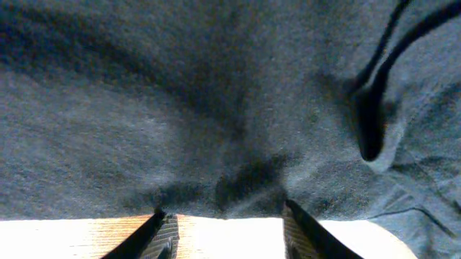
Q: Figure out the three-component gripper-frame offset to the T-shirt @ column 205, row 108. Reply in plain English.
A: I'd say 0.7 centimeters to the left, 4.5 centimeters up and 0.0 centimeters forward.
